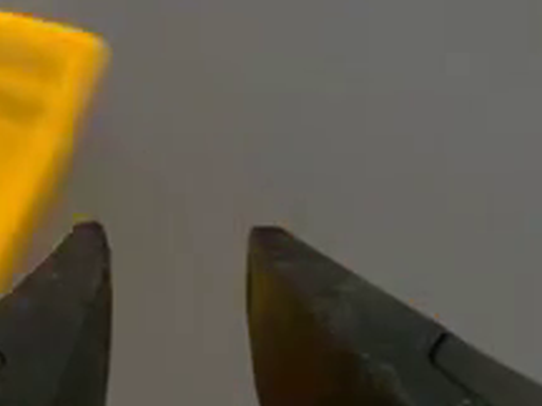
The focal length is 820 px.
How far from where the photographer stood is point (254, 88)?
378 mm

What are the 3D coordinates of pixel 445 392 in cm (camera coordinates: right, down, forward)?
(1.3, 1.4, 6.9)

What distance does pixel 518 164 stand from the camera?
1.231 feet

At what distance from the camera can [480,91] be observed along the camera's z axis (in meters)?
0.40

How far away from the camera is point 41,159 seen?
27.6 cm

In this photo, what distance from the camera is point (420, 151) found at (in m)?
0.37

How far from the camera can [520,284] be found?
33.8 cm

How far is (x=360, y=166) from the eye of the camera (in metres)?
0.36

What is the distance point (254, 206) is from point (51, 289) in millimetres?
256

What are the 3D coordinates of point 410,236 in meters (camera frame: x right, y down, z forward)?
(0.052, 0.012, 0.343)

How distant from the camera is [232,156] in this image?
1.157 ft

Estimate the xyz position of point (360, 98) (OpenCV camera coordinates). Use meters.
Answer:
(0.038, -0.048, 0.384)

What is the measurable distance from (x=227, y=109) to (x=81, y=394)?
0.983ft

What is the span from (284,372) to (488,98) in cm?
32.5

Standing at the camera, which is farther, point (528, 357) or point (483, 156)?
point (483, 156)

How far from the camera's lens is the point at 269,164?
0.35m

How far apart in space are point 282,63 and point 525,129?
0.356 ft

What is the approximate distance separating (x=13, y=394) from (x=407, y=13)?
15.33 inches

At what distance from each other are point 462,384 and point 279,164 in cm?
28.5
